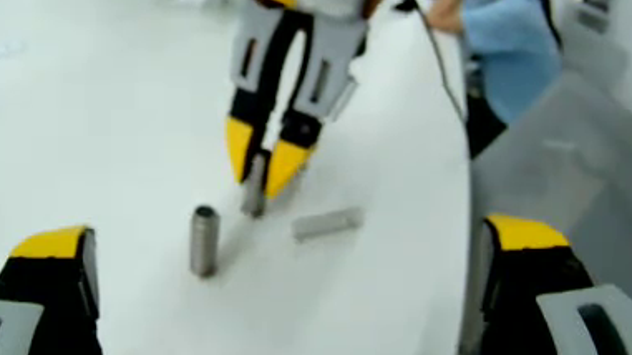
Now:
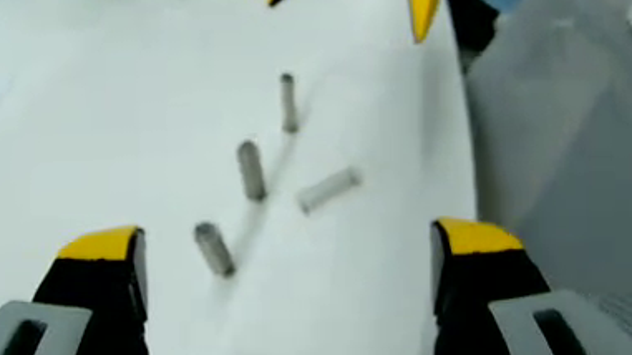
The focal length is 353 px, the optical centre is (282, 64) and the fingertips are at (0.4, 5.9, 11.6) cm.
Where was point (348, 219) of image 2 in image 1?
[341, 257]
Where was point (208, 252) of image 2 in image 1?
[197, 241]
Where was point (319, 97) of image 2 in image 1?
[329, 144]
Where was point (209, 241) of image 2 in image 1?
[205, 227]
